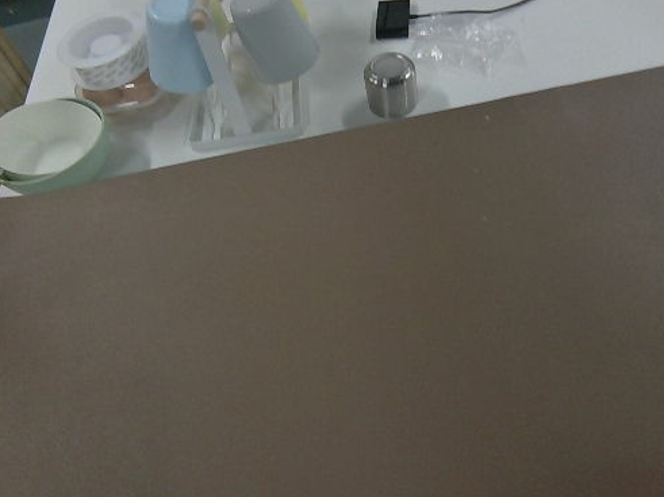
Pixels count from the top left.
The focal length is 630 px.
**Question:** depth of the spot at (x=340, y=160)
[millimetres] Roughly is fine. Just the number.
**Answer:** 530

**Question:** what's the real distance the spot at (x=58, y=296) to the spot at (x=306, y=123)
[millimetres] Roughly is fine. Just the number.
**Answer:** 329

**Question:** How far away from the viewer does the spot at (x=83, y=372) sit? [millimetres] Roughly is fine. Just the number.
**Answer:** 453

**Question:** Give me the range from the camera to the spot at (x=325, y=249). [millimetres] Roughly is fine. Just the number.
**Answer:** 479

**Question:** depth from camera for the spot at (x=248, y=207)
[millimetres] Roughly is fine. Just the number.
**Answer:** 516

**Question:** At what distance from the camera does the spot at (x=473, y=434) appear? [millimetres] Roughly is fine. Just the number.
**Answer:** 382

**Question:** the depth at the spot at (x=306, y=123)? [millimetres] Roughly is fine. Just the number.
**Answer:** 704

